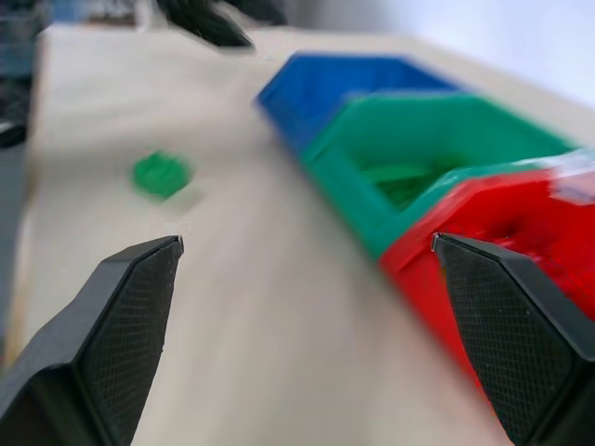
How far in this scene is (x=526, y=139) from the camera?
290 mm

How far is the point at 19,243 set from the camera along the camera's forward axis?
0.226 metres

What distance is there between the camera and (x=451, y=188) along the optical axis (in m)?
0.199

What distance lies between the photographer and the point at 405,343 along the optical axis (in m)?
0.207

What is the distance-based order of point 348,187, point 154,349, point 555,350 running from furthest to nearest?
point 348,187, point 154,349, point 555,350

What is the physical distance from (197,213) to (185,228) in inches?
0.75

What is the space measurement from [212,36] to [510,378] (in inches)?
11.76

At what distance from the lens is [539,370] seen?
62 millimetres

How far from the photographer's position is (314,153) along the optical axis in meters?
0.291

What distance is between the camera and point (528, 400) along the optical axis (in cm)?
6.4

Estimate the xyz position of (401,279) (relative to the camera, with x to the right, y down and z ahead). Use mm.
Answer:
(63, 33, 212)

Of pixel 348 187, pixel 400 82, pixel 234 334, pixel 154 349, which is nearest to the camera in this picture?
pixel 154 349

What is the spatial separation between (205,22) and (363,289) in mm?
230

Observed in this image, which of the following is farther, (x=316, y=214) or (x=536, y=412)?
(x=316, y=214)

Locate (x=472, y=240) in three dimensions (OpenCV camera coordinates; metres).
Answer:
(0.045, 0.005, 0.091)

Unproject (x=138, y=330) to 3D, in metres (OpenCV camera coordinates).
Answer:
(-0.030, 0.021, 0.072)

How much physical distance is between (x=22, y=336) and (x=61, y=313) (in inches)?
6.25

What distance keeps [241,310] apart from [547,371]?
0.172m

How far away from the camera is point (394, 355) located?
7.88 inches

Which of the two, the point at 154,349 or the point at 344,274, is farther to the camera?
the point at 344,274

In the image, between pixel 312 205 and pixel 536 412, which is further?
pixel 312 205

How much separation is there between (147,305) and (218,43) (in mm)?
270

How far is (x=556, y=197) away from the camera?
9.52 inches
